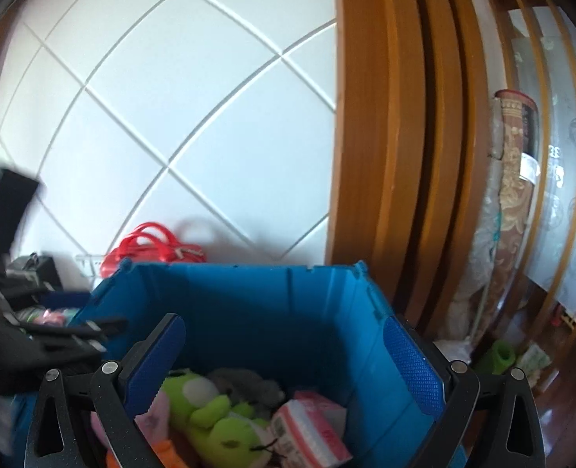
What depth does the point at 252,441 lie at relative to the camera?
0.189 metres

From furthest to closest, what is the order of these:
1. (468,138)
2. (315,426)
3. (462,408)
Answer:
(468,138) > (315,426) > (462,408)

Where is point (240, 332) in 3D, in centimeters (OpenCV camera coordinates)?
(-6.7, 13.8, 31.4)

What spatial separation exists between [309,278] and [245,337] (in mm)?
129

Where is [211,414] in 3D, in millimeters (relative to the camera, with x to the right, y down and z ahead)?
(-85, 199, 203)

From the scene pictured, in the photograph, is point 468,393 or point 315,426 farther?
point 315,426

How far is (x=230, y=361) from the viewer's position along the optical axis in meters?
0.332

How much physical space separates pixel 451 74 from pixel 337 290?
14.99 inches

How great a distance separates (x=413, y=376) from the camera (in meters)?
0.072

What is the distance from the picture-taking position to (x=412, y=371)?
2.90 inches

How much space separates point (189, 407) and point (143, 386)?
216mm

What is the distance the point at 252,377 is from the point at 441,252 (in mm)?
390

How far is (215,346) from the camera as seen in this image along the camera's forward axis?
32.2cm

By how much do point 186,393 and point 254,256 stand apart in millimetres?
337

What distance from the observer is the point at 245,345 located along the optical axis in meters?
0.322

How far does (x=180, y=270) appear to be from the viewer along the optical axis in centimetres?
28.4

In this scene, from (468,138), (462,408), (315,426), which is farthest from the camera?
(468,138)

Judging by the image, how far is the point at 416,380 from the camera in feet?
0.229

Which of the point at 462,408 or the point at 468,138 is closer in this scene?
the point at 462,408

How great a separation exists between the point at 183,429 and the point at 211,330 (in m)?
0.150

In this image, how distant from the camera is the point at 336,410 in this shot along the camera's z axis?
0.793ft

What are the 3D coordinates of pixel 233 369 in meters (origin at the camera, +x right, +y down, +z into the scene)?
(-0.086, 0.213, 0.330)

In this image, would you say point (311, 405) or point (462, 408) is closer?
point (462, 408)
